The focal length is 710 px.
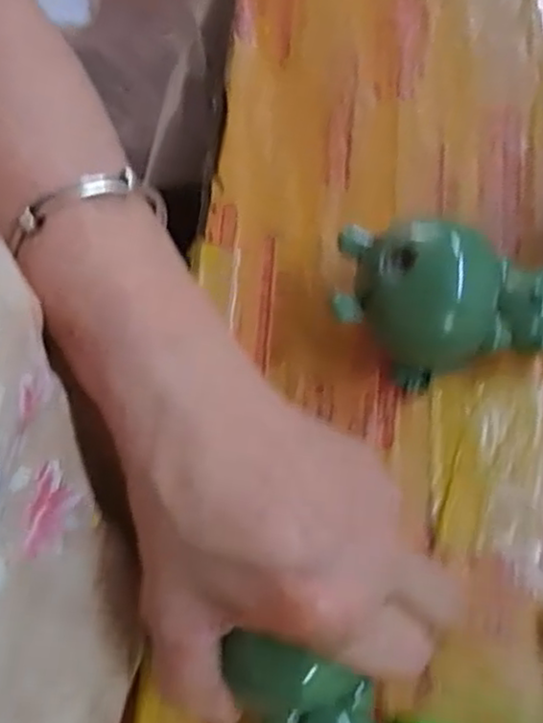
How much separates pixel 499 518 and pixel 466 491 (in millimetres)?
17

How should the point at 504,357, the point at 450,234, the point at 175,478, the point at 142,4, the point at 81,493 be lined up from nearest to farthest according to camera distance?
the point at 175,478, the point at 81,493, the point at 450,234, the point at 504,357, the point at 142,4

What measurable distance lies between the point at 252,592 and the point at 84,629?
0.07 meters

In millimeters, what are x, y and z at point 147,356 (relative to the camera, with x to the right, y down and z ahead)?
(-39, -2, 224)

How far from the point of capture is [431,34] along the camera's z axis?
37.7 centimetres

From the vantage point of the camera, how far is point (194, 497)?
21.6cm

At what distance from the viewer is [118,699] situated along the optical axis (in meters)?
0.25

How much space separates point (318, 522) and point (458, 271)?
0.12 m

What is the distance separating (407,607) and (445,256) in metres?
0.13

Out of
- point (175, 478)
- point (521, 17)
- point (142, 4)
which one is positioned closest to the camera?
point (175, 478)

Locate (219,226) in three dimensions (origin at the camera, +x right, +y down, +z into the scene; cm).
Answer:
(-2.5, -6.2, 33.3)

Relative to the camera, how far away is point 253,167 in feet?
1.12

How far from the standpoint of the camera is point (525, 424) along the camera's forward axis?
31.4 centimetres

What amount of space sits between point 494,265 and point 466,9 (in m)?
0.17

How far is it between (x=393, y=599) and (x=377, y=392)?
10.9 cm

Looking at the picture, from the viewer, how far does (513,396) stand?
0.32 metres

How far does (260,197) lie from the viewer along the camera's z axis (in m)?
0.34

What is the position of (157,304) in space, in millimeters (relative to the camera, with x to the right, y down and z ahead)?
(-37, -18, 231)

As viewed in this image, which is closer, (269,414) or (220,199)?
(269,414)

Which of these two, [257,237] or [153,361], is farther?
[257,237]

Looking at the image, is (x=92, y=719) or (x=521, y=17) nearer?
(x=92, y=719)

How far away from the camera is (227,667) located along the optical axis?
0.23 metres

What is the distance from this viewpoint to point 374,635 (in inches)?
8.59
